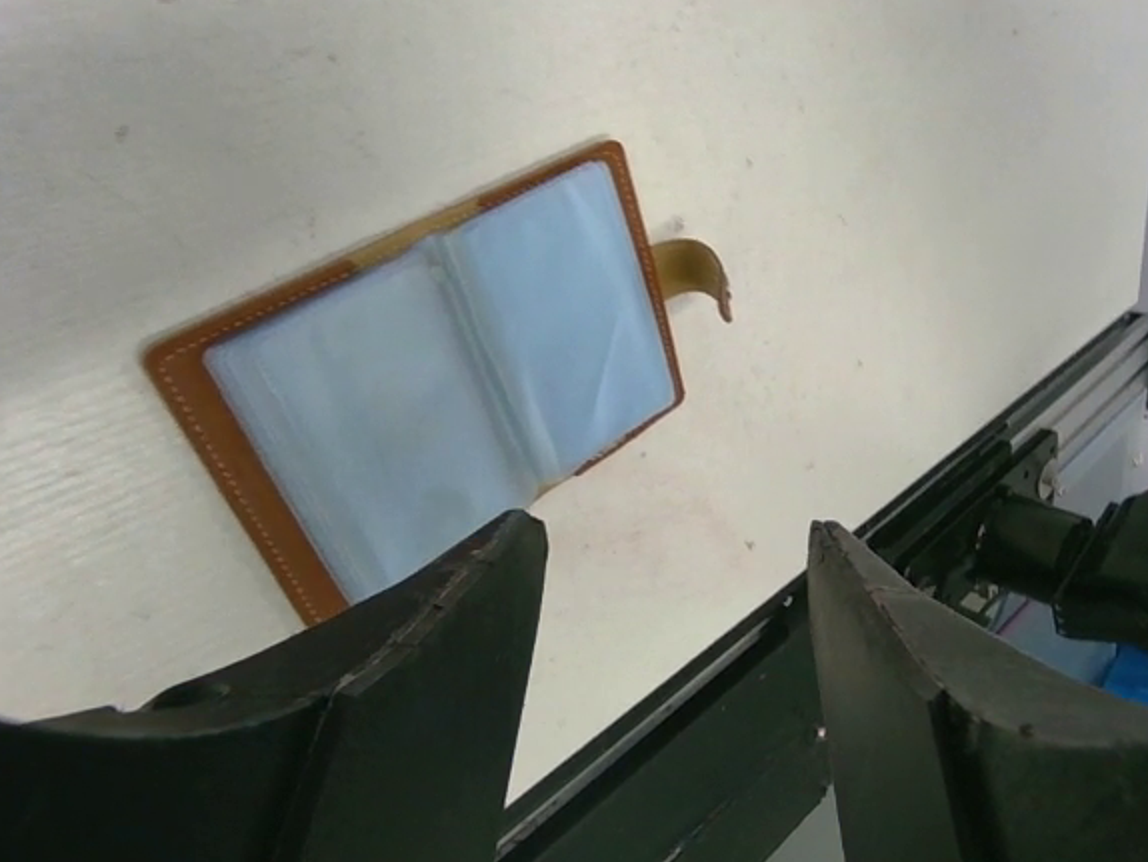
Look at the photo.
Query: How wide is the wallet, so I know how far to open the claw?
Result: ~10 centimeters.
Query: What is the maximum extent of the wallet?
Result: ~16 centimeters.
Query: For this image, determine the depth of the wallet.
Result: ~25 centimeters.
